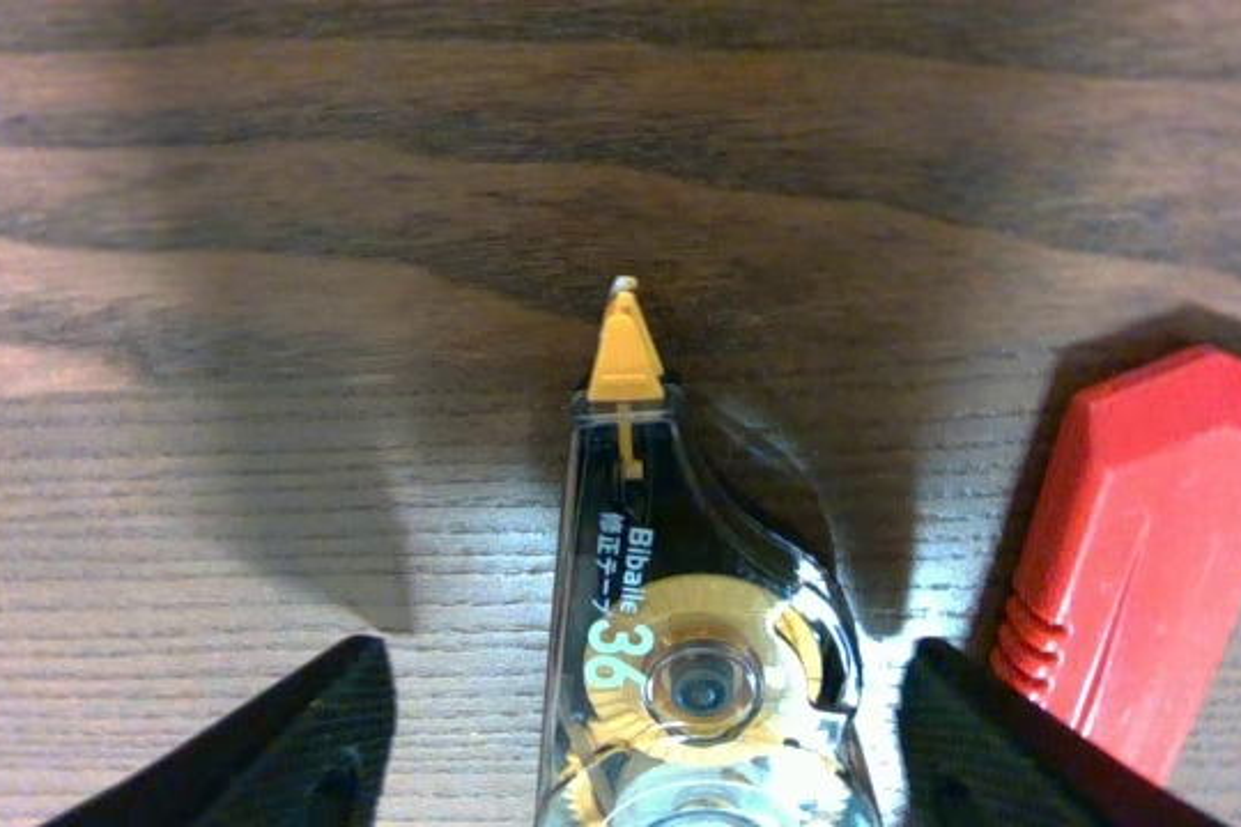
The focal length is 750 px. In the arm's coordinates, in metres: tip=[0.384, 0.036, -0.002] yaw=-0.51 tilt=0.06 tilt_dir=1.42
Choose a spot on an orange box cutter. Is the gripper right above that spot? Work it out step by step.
Orange box cutter: pixel (1189, 435)
Going straight down, the gripper lands at: (630, 678)
Offset right in the picture ≈ 0.059 m
Offset up in the picture ≈ 0.036 m
Picture right, in the arm's axes = (cos(yaw), sin(yaw)) = (cos(-0.51), sin(-0.51)) = (0.873, -0.488)
Picture up, in the arm's axes = (-sin(yaw), cos(yaw)) = (0.488, 0.873)
Move = offset right × picture right + offset up × picture up = 0.059 × (0.873, -0.488) + 0.036 × (0.488, 0.873) = (0.069, 0.003) m
Goal = tip + move = (0.384, 0.036) + (0.069, 0.003) = (0.453, 0.039) m
Length of the move = √(0.069² + 0.003²) = 0.069 m
Lined up (within 0.02 m)? 0.069 ≥ 0.02, so no
